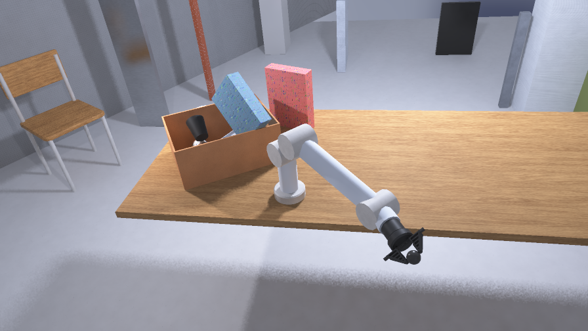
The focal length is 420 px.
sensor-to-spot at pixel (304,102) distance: 1.7 meters.
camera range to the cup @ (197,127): 1.6 meters.
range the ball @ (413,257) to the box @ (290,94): 1.0 meters.
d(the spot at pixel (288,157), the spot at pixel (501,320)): 1.4 meters.
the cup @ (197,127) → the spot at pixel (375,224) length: 0.8 meters.
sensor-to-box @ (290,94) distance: 1.8 meters.
